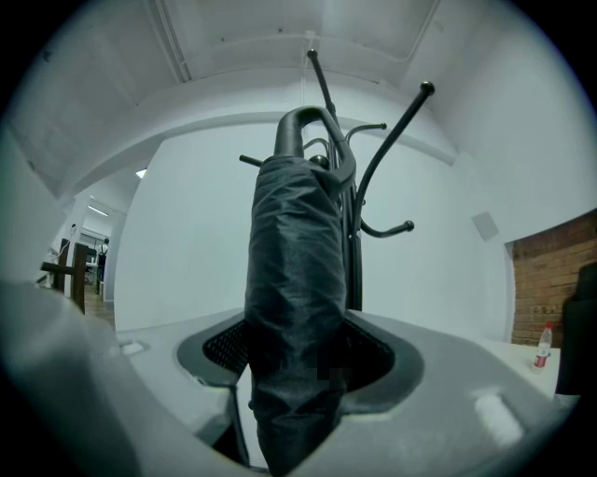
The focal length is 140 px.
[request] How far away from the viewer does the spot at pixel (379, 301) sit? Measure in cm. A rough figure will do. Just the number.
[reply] 51
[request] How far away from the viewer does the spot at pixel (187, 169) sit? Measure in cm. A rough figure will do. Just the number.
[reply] 63
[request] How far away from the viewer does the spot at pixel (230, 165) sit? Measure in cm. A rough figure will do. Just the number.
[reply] 64
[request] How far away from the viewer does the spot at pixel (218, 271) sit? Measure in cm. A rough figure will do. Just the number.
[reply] 50
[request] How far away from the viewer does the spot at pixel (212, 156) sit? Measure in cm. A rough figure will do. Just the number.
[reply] 66
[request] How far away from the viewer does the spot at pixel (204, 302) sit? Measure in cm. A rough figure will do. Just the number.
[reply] 46
